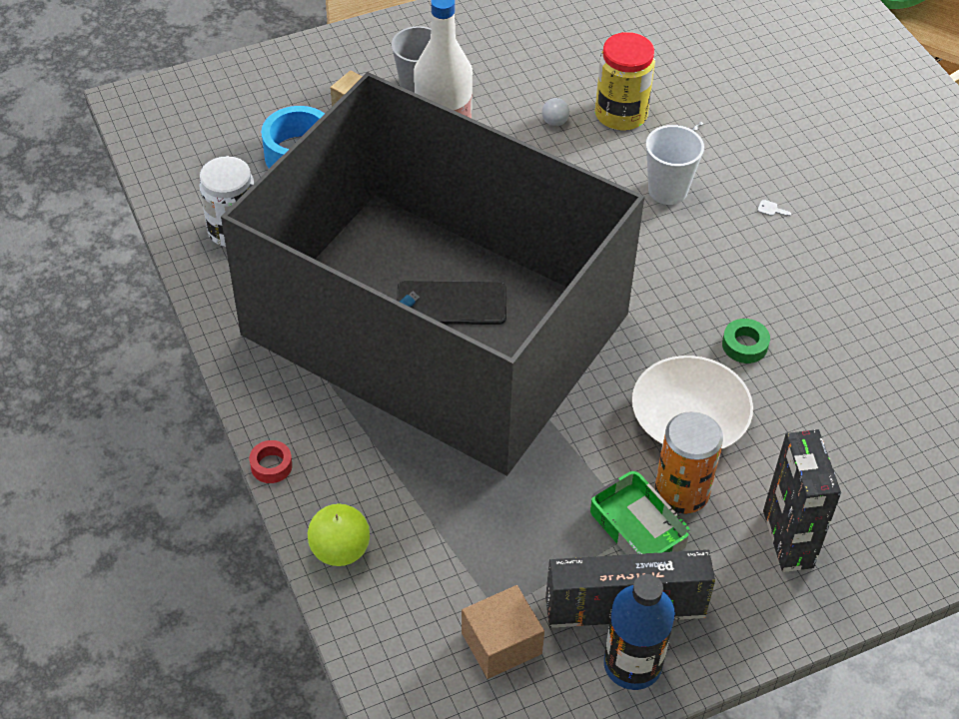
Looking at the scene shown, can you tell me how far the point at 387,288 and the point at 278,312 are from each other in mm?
192

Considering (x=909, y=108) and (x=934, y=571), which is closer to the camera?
(x=934, y=571)

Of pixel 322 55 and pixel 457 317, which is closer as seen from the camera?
pixel 457 317

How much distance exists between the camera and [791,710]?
253.2cm

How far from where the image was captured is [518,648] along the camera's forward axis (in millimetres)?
1685

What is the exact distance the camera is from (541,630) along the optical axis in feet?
5.520

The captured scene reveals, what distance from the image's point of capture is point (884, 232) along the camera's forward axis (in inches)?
83.68

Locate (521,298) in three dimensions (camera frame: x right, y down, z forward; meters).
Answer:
(0.055, -0.080, 2.039)

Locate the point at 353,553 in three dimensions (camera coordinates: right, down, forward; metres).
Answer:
(-0.142, 0.218, 1.754)

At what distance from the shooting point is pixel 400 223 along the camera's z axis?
6.946 feet

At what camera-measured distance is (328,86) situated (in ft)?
7.504

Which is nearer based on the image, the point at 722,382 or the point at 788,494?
the point at 788,494

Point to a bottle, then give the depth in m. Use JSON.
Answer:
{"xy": [638, 634], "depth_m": 1.608}

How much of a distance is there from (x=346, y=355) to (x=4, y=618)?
1060 millimetres

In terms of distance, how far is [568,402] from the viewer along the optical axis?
6.362 feet

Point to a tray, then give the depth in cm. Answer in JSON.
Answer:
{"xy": [638, 516], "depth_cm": 183.4}

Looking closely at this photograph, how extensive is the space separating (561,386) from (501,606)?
32.3cm

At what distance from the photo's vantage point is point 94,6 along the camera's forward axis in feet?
11.752

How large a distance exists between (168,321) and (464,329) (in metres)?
1.163
